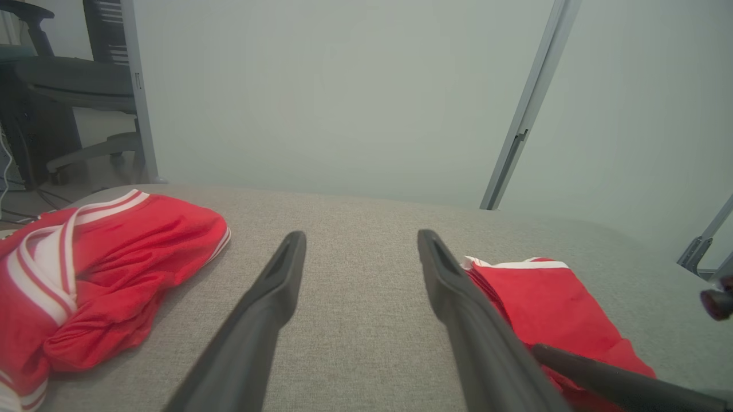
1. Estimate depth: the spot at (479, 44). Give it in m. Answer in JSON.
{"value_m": 0.683}
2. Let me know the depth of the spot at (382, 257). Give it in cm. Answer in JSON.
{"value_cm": 34.2}
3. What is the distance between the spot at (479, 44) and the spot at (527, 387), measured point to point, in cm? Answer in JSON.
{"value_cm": 81.9}
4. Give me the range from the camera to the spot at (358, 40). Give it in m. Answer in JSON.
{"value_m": 0.651}
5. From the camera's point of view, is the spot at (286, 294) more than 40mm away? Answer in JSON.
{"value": true}
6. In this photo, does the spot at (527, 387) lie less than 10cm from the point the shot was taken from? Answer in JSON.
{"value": true}
